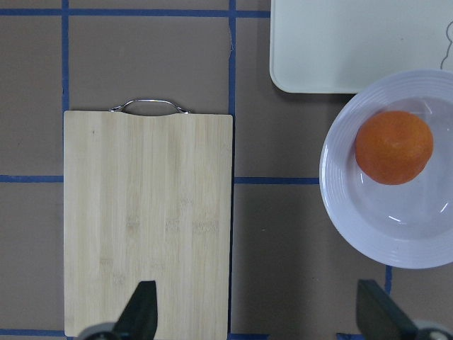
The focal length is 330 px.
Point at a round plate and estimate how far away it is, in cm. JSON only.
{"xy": [398, 224], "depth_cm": 47.7}
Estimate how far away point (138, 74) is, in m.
0.473
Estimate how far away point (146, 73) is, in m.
0.473
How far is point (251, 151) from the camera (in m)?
0.483
